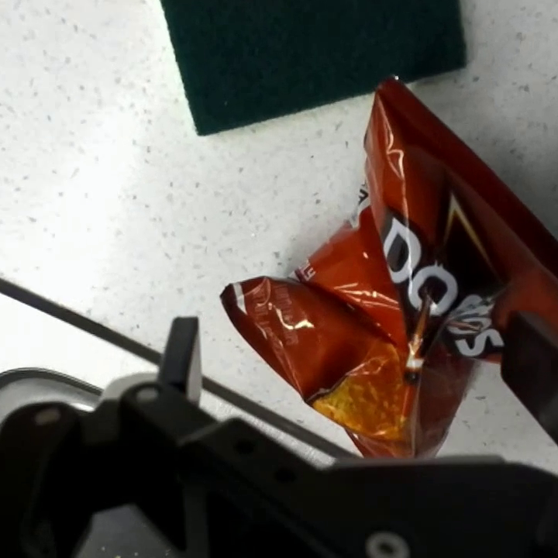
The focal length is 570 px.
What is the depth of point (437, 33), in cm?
21.5
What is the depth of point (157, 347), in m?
0.285
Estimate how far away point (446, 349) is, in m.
0.208
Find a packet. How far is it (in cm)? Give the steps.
Location: (373, 330)
Endpoints: (319, 411), (525, 206)
Size in the image = √((525 - 319)² + (411 - 206)²) = 291 px
True size ≈ 10.5 cm
Distance from the camera = focal length × true size / size in the image = 570 × 10.5 / 291 = 20.6 cm
